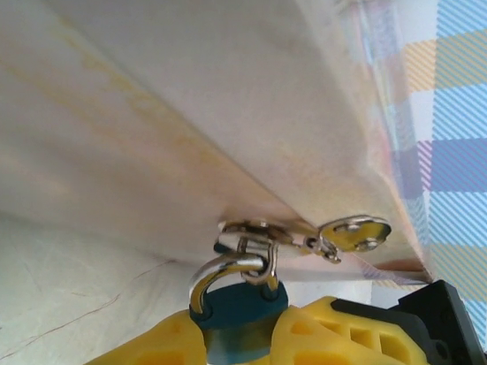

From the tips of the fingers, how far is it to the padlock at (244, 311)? 1.3 cm.
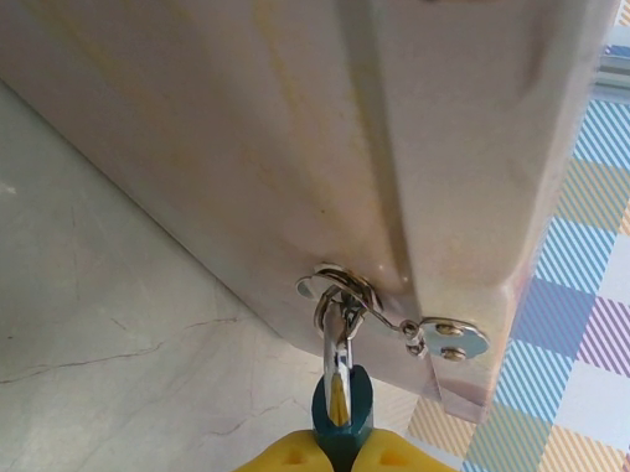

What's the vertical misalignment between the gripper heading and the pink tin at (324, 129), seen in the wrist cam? Up: 6.3 cm.
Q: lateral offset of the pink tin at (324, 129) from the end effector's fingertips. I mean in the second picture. Left: 0.3 cm.
